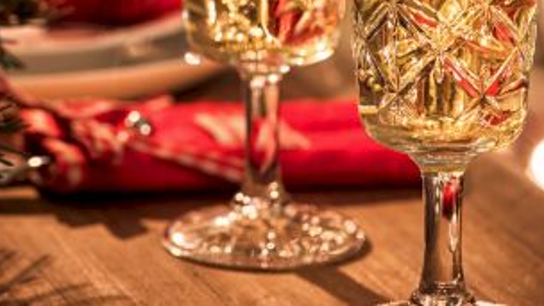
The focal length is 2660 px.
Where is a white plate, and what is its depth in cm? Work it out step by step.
Location: (104, 59)
Edge pixels: (11, 52), (217, 65)
Span in pixels = √((217 - 11)² + (65 - 52)²) = 206 px
Physical span ≈ 8.0 cm
Distance from the camera = focal length × physical span / span in pixels = 2660 × 8.0 / 206 = 103.3 cm
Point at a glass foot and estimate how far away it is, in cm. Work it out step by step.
Location: (263, 237)
Edge pixels: (163, 237), (364, 237)
Span in pixels = 364 - 163 = 201 px
Physical span ≈ 6.9 cm
Distance from the camera = focal length × physical span / span in pixels = 2660 × 6.9 / 201 = 91.3 cm
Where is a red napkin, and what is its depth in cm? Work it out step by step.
Location: (201, 147)
Edge pixels: (25, 144), (416, 169)
Span in pixels = √((416 - 25)² + (169 - 144)²) = 392 px
Physical span ≈ 14.1 cm
Distance from the camera = focal length × physical span / span in pixels = 2660 × 14.1 / 392 = 95.7 cm
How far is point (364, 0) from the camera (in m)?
0.820
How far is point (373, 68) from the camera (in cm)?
81.9
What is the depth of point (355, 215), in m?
0.936
